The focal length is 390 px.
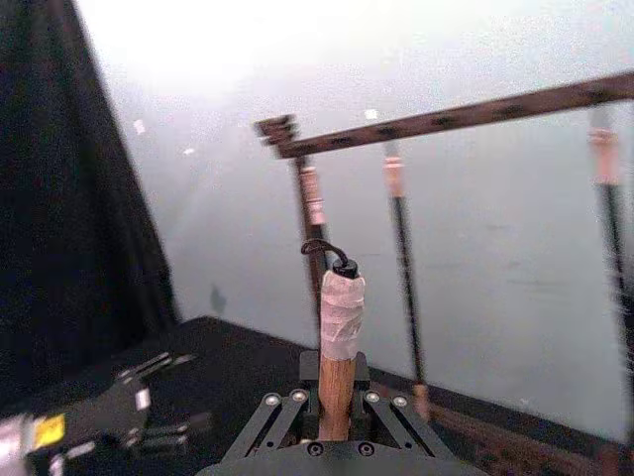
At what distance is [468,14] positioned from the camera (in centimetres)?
36.5

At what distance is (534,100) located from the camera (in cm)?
21.2

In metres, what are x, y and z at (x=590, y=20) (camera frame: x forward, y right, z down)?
(0.308, 0.220, -0.173)

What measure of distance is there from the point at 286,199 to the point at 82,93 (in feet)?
2.013

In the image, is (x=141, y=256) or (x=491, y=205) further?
(x=141, y=256)

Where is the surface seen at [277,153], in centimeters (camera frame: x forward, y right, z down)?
(36.6, -3.5, -8.0)

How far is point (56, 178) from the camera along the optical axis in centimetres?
85.3

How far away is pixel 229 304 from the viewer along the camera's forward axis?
836mm

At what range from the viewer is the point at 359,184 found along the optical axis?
510 mm

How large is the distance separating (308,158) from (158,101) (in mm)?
568

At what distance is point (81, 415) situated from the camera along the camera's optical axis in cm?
35.9

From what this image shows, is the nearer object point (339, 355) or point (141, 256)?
point (339, 355)

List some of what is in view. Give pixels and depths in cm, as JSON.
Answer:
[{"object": "handle", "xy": [337, 381], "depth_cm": 12.9}]

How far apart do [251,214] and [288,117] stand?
351 millimetres

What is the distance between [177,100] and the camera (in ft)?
2.400

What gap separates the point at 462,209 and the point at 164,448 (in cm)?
37.9

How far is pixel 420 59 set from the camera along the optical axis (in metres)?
0.407
